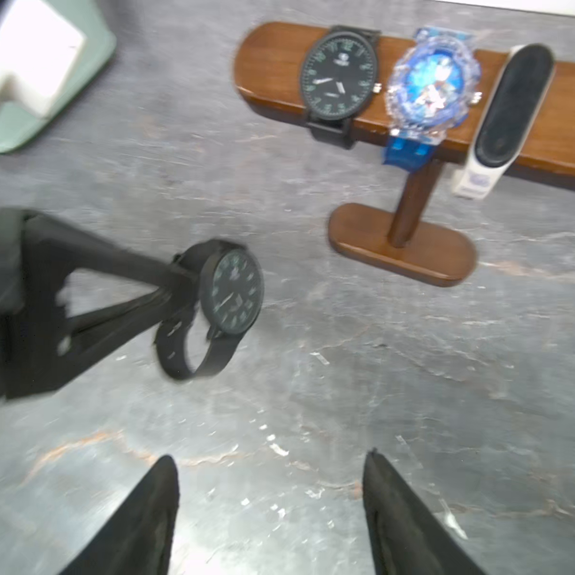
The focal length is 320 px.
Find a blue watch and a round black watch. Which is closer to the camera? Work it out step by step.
Blue watch: at (432, 94), depth: about 14.5 cm
Round black watch: at (340, 86), depth: about 16.6 cm
Compare the depths: 14.5 < 16.6
Answer: blue watch
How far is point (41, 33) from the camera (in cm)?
10.7
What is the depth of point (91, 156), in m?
0.40
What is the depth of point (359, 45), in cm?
16.0
